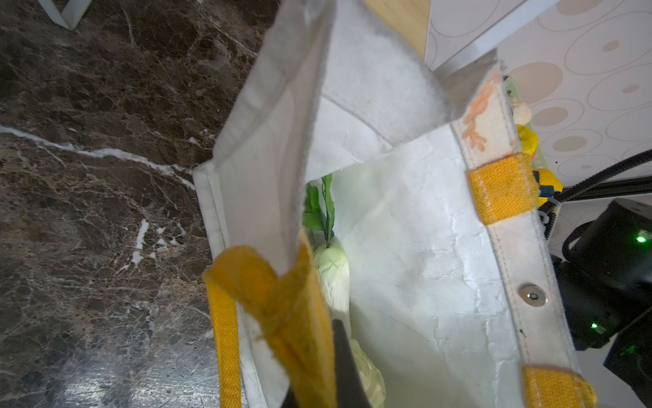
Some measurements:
Question: Roughly how much farther back than the surface at (108,355) is the surface at (517,47) in mm?
Answer: Approximately 223mm.

Question: Find the distance between the surface at (507,250) and the camera. Answer in mm.
Answer: Roughly 164mm.

Question: How far away from the viewer does the surface at (159,29) sit in mm?
Answer: Looks like 248mm.

Question: From the camera, how far is the surface at (194,100) in mm?
Answer: The camera is 256mm from the surface at (194,100).

Question: So how far away from us is the surface at (175,341) in this picture in mm?
Answer: Depth: 221mm.

Question: the camera and the surface at (96,337) more than 89mm apart?
Answer: yes

Question: How far off is the surface at (507,250) from the surface at (159,29) in mm?
Answer: Somewhere around 387mm.

